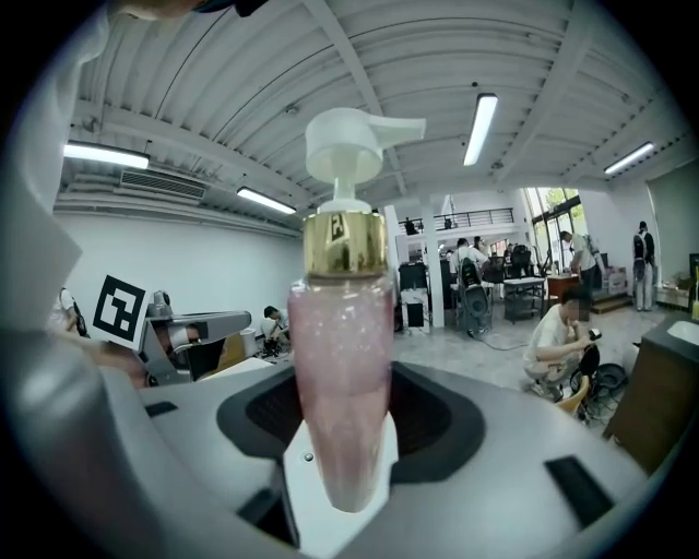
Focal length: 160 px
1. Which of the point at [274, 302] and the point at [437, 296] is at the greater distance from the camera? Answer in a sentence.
Between the point at [274, 302] and the point at [437, 296], the one lying at greater depth is the point at [274, 302].
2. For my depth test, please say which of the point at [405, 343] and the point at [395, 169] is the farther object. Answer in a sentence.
Seen from the camera, of the point at [405, 343] and the point at [395, 169] the further one is the point at [405, 343].
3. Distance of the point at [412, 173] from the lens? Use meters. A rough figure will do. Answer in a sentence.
The point at [412, 173] has a depth from the camera of 2.5 m.
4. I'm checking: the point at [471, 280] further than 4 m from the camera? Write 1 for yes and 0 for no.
0
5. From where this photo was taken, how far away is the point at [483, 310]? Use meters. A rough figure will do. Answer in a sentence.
From where the picture was taken, the point at [483, 310] is about 2.1 m away.
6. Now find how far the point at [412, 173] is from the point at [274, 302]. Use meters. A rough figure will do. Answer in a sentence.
The straight-line distance between the point at [274, 302] and the point at [412, 173] is 4.2 m.
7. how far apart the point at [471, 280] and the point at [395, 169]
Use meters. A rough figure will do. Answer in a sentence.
The real-world distance between the point at [471, 280] and the point at [395, 169] is approximately 2.0 m.
